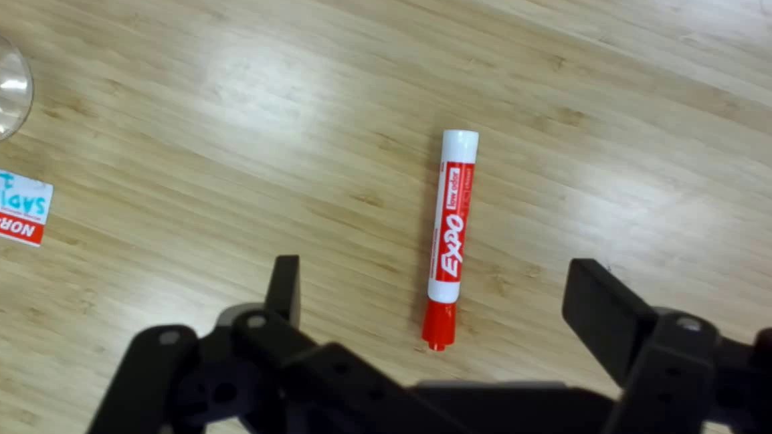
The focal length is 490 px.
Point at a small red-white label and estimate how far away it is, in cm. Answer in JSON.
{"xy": [6, 202], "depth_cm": 28.7}
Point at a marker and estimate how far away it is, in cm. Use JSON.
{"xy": [451, 232], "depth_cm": 26.2}
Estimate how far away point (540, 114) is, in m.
0.270
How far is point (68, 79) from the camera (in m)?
0.277
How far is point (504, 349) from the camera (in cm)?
28.7
